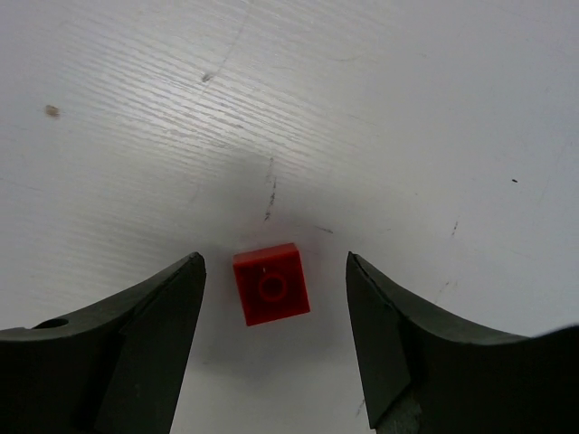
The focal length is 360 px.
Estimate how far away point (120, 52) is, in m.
0.163
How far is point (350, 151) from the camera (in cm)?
18.6
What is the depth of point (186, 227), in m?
0.181
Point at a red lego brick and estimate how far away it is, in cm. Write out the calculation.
Location: (268, 273)
Opposite edges: (263, 249), (279, 318)
Apparent size = √((279 - 263)² + (318 - 249)²) = 71 px
Physical size ≈ 3.5 cm
Depth = focal length · physical size / apparent size = 360 · 3.5 / 71 = 17.7 cm
